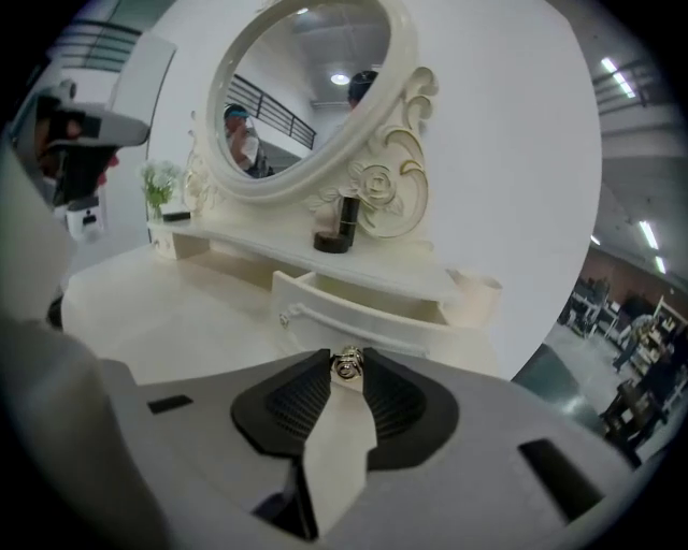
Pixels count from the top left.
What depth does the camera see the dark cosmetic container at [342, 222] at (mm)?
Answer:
237 millimeters
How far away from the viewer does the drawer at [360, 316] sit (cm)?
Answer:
11.5 centimeters
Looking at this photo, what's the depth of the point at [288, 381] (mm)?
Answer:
63 millimeters
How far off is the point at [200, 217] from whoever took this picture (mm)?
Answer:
361 millimeters
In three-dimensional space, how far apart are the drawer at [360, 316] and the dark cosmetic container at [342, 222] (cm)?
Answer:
16.3 centimeters
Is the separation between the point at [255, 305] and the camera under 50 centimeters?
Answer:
yes
